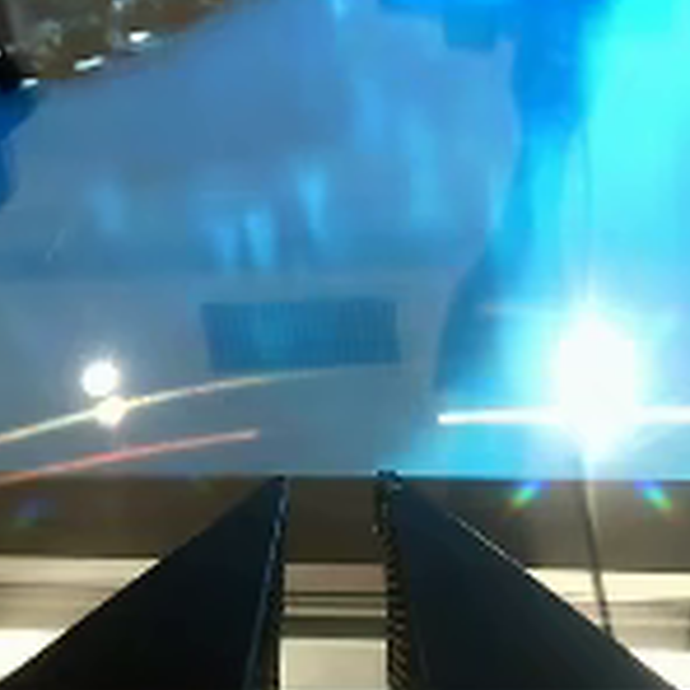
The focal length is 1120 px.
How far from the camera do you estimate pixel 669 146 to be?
320 mm

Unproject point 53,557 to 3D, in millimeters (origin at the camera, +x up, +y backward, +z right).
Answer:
(-83, -438, -114)

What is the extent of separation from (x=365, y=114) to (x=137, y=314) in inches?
4.23

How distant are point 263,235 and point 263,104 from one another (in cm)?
4.3

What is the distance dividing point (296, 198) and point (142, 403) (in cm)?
10.0

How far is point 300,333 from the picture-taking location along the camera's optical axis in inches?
14.56

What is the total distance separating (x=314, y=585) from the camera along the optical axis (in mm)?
418

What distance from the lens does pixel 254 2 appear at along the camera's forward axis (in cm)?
32.1

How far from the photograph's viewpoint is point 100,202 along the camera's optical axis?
360 millimetres

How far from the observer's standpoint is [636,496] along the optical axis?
37.6cm

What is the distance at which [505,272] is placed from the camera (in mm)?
347

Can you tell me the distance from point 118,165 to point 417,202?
0.096m

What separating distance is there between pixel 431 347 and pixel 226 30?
11.8cm

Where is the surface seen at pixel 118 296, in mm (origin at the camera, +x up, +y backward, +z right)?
(17, -376, -76)

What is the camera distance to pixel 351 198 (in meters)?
0.344

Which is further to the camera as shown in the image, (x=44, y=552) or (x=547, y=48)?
(x=44, y=552)

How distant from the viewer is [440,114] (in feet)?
1.072

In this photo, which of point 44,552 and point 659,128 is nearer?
point 659,128

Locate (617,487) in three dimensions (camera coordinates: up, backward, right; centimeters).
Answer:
(-4.7, -37.5, 9.0)

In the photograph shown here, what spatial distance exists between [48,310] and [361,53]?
5.65 inches
